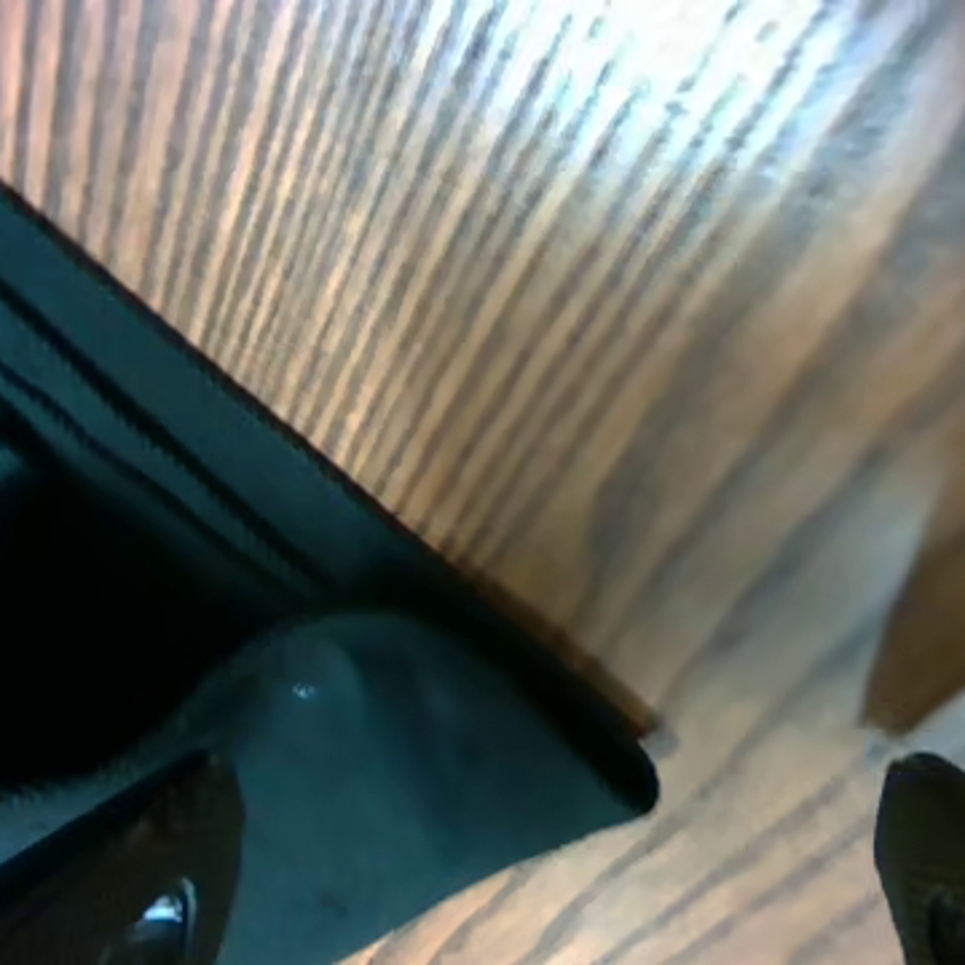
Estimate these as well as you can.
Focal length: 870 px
Prompt: What horizontal-and-vertical displacement aligns the gripper with the black fabric at (57,580), in centimeters? Leave out the unit. Positive means right and up.
Response: (-7.8, 0.1)

Prompt: Please report the distance between the lens and the black fabric at (57,580). (in centimeters) Leave out the unit.
Response: 13.5

